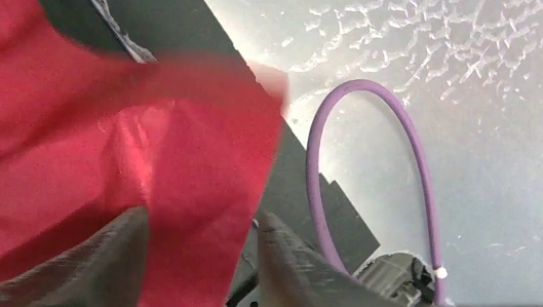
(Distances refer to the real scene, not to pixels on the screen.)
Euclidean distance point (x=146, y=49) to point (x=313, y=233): 0.166 m
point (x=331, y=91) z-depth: 0.312 m
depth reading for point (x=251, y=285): 0.297 m
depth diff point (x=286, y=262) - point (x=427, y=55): -0.248 m
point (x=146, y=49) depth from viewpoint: 0.257 m
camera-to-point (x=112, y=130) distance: 0.212 m
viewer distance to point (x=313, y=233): 0.315 m
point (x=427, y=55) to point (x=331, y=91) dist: 0.087 m
